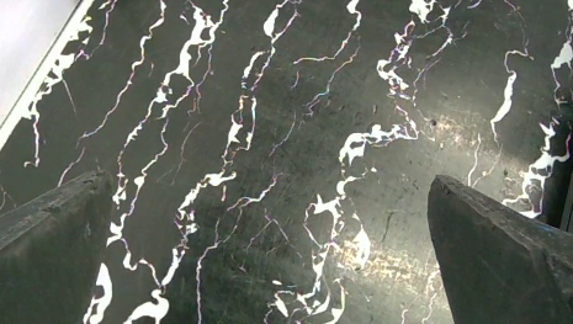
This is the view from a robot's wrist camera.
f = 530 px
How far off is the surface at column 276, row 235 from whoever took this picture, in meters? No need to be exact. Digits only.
0.38
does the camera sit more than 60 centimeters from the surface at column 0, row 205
no
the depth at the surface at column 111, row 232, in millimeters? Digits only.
383
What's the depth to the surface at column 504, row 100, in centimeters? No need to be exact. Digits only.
42
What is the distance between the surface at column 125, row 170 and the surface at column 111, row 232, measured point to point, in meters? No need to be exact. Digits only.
0.05
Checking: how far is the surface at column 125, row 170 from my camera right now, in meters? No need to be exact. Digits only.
0.40
